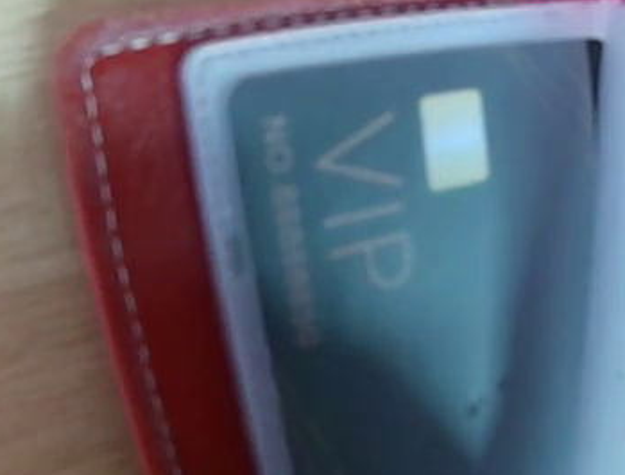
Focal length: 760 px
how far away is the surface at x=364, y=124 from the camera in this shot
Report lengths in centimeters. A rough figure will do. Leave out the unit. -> 8
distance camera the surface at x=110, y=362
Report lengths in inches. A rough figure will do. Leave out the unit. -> 3
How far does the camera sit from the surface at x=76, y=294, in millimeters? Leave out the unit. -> 81
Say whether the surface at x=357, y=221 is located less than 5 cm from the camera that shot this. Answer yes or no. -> no
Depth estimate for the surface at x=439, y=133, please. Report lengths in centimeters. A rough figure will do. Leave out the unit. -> 9
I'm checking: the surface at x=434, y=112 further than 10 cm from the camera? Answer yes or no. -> no
